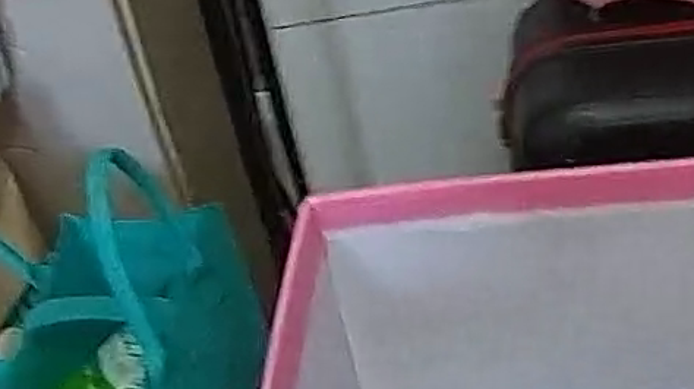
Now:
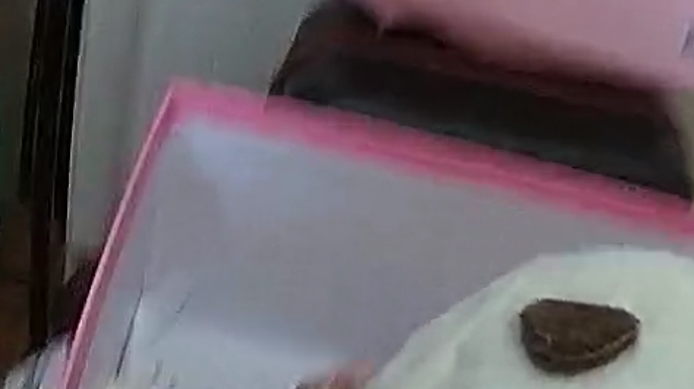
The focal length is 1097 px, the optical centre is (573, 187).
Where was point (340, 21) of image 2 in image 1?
[552, 18]
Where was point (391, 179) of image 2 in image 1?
[614, 224]
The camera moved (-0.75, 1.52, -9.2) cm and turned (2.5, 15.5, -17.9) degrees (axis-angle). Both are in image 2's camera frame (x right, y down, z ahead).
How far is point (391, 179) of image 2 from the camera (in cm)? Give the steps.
Match in image 1: (614, 224)
Lens distortion: small
Without the rotation = (614, 224) rotated by (-2.5, -15.5, 17.9) degrees = (295, 237)
Disparity in x = 295 − 391 = -96 px
Pixels from centre = 295 − 573 = -278 px
Depth = (focal length × move right − pixels from centre × move ahead) ÷ disparity = (1097 × (-0.75) − (-278) × (-9.2)) ÷ (-96) = (-822.75 − 2557.6) ÷ (-96) = -3380.35 ÷ (-96) = 35.2 cm
